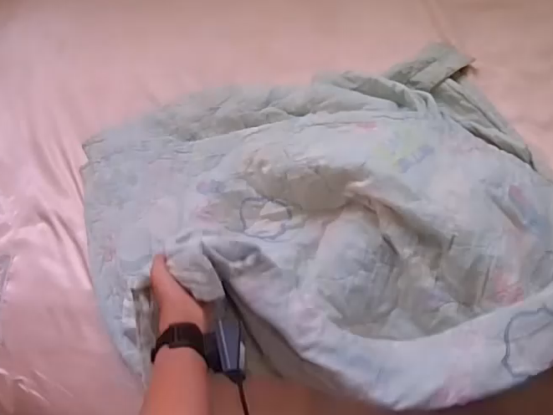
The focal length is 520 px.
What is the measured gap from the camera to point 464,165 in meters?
0.733

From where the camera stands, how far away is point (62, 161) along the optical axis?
1022mm

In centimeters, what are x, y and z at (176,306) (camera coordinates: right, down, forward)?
(-11.7, 11.5, 58.1)

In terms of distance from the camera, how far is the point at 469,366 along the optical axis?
604mm

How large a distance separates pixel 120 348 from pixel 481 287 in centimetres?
59.1

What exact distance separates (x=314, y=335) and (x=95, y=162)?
22.45 inches

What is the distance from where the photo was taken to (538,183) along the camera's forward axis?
2.400 ft

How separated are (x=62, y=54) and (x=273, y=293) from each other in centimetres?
81.9

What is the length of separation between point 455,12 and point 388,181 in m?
0.487

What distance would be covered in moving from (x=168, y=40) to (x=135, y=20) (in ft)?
0.414

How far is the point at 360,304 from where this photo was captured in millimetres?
763

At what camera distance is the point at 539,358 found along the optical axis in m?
0.547

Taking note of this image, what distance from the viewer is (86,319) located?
0.885 meters

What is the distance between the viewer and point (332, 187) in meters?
0.803

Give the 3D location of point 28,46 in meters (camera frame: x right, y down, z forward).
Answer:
(-0.641, -0.383, 1.152)

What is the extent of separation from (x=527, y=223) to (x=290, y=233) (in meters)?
0.386

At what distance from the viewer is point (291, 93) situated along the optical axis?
3.016 ft

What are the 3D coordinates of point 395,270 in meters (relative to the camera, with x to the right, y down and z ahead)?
(0.179, 0.098, 0.771)
